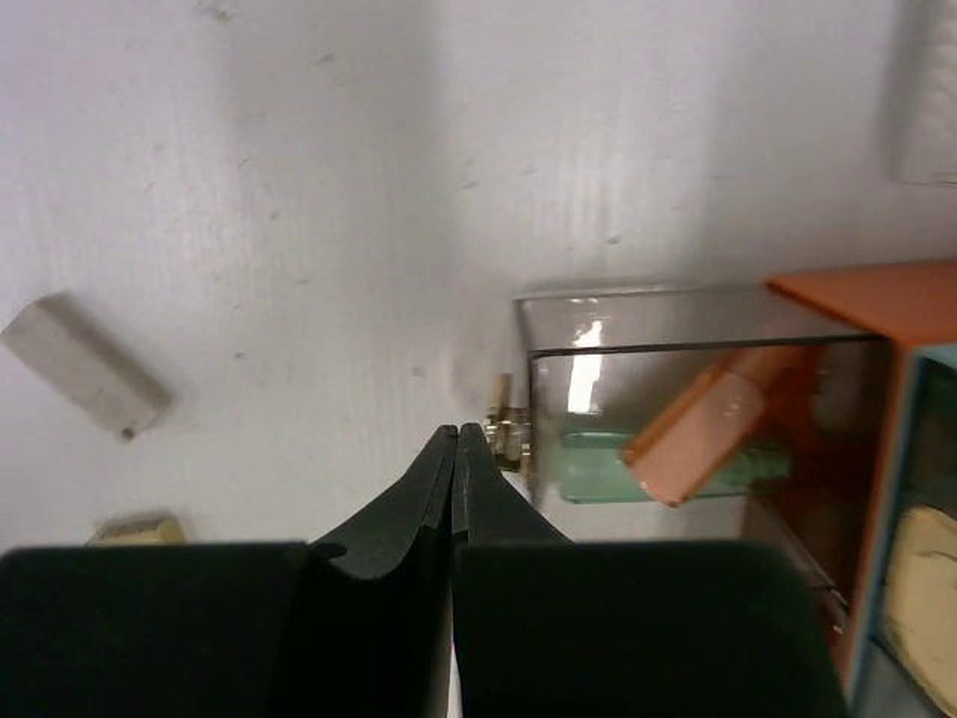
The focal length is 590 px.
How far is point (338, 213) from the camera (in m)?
0.195
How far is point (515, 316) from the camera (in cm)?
20.8
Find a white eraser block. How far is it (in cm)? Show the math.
Location: (51, 337)
Opposite edges: (62, 394), (110, 342)
Span in pixels = √((110 − 62)² + (394 − 342)²) = 71 px
Actual span ≈ 2.4 cm
Distance = focal length × actual span ÷ span in pixels = 590 × 2.4 ÷ 71 = 19.9 cm
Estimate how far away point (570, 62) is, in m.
0.180
